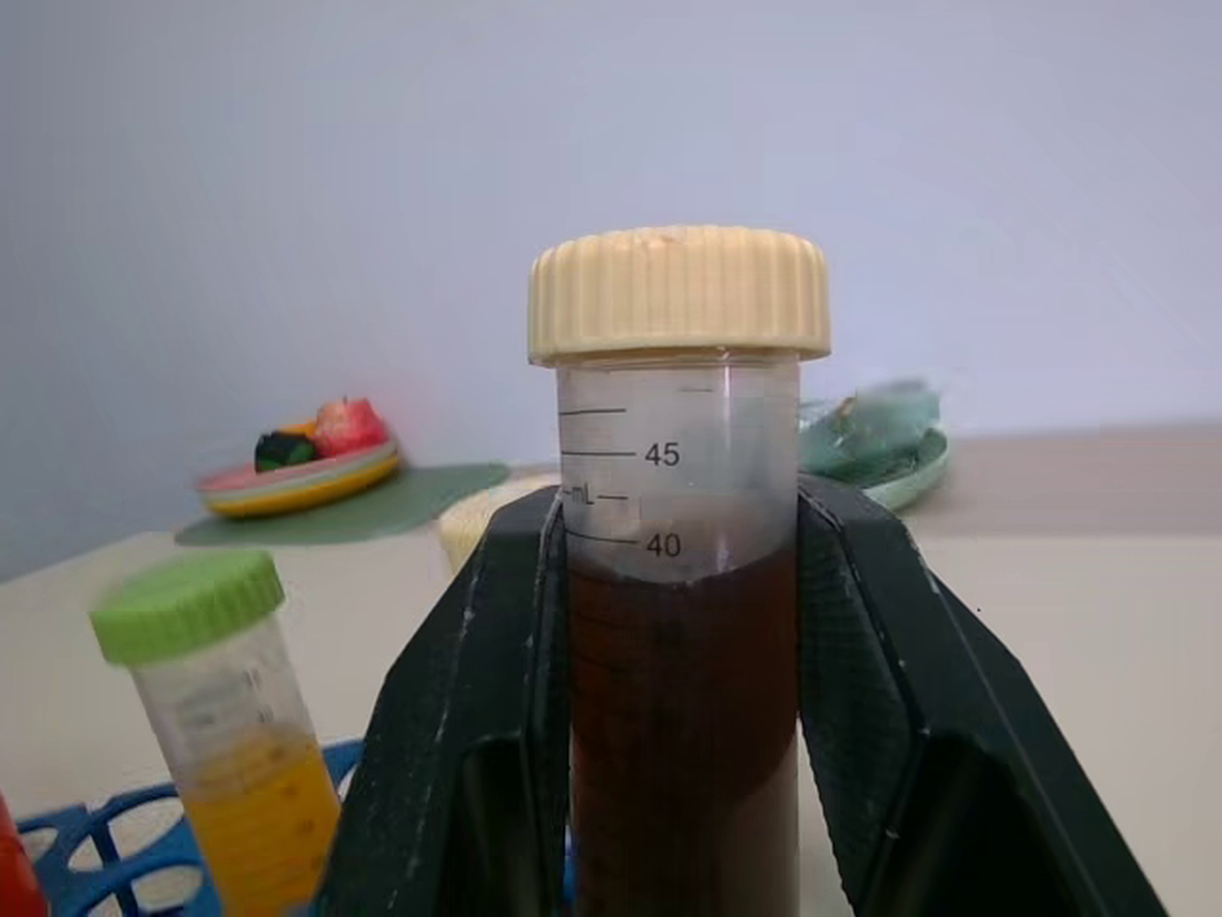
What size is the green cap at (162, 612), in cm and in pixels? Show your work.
Actual size ≈ 3.5 cm
Edges: (96, 634), (275, 575)
Size in the image = √((275 − 96)² + (634 − 575)²) = 188 px
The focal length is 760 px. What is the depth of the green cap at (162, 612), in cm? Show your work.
Distance from the camera = focal length × actual size ÷ size in the image = 760 × 3.5 ÷ 188 = 14.1 cm
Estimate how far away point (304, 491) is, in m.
0.734
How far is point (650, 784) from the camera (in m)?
0.081
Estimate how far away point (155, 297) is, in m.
0.898
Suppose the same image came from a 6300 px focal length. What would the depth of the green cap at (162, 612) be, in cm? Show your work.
Distance from the camera = focal length × actual size ÷ size in the image = 6300 × 3.5 ÷ 188 = 117.3 cm
